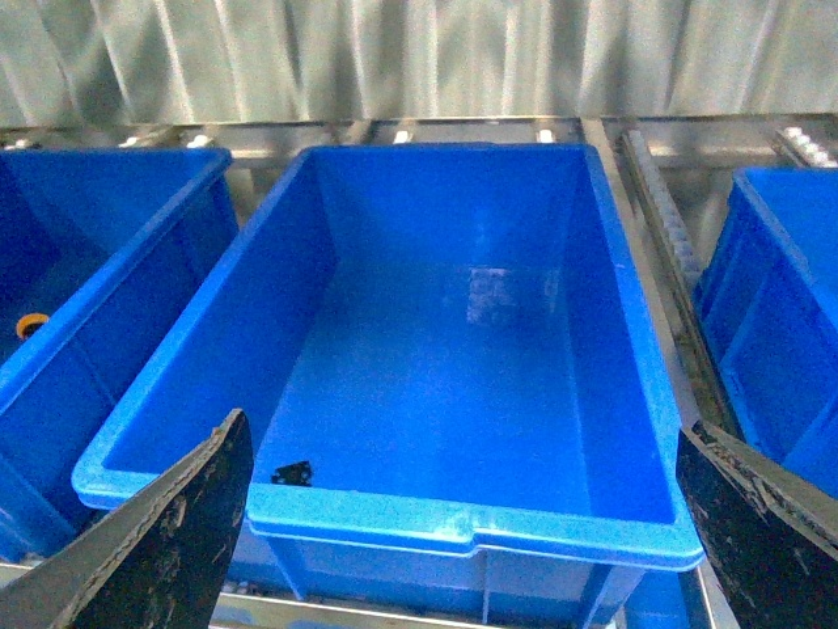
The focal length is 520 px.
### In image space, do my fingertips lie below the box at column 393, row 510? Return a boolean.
False.

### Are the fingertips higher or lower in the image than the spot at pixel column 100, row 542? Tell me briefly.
In the image, the fingertips appear higher than the spot at pixel column 100, row 542.

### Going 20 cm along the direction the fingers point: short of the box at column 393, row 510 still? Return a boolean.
false

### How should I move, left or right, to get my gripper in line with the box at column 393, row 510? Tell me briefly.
The lateral correction needed for the box at column 393, row 510 is to the left.

